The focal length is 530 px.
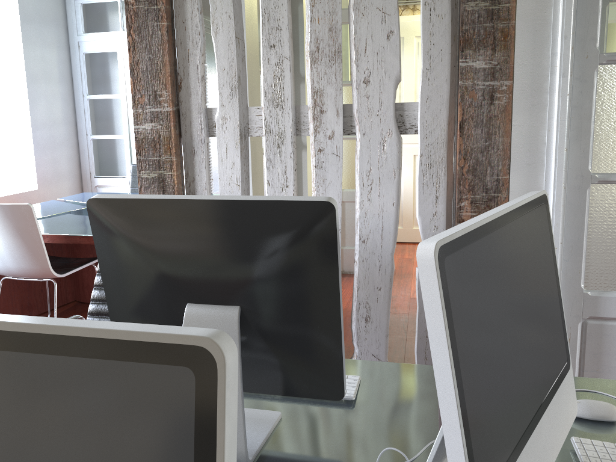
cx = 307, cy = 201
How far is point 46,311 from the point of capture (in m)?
3.82

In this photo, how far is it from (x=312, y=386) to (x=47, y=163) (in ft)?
17.0

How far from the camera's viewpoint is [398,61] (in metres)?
1.95

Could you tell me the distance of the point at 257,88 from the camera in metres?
2.50

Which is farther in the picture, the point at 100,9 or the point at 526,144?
the point at 100,9

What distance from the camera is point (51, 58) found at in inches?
215

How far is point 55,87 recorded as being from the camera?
5.52 m

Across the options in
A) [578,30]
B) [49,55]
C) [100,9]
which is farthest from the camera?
[100,9]

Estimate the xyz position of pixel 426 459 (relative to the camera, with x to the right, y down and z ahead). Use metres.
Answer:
(0.22, 0.47, 0.97)

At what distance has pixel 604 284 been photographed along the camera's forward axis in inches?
76.4

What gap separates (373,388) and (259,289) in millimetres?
443

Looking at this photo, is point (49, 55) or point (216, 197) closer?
point (216, 197)

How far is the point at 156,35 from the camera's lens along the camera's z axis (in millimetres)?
2093

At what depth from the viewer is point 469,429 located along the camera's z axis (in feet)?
2.00

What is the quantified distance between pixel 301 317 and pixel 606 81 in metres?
1.48

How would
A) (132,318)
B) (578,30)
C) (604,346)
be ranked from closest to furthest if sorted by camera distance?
(132,318), (578,30), (604,346)

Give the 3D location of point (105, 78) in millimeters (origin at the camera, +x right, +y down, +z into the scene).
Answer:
(-2309, -1400, 6075)

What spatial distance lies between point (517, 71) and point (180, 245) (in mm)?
1384

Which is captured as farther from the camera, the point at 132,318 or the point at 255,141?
the point at 255,141

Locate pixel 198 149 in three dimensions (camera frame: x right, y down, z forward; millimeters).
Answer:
(-446, -211, 2177)

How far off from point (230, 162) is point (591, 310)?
1478mm

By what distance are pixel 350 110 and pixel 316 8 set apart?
40 cm

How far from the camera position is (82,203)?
4.57 meters
